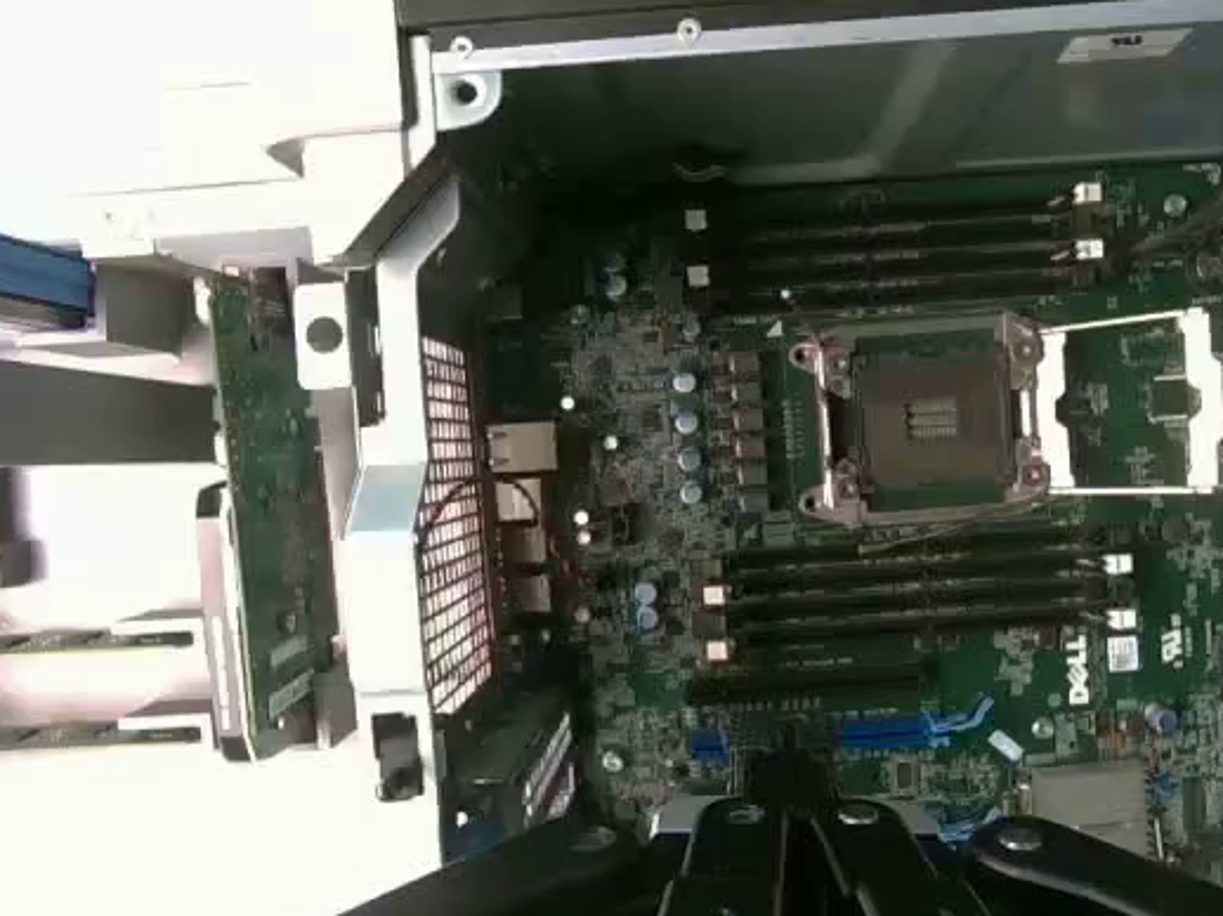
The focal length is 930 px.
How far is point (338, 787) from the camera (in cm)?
37.3
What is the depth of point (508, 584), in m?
0.341
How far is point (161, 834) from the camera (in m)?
0.373
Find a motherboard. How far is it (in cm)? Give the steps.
Location: (921, 480)
Endpoints: (885, 183), (916, 801)
Size in pixels = sqrt((916 - 885)^2 + (801 - 183)^2) = 619 px
Actual size ≈ 23.8 cm
Distance = focal length * actual size / size in pixels = 930 * 23.8 / 619 = 35.8 cm
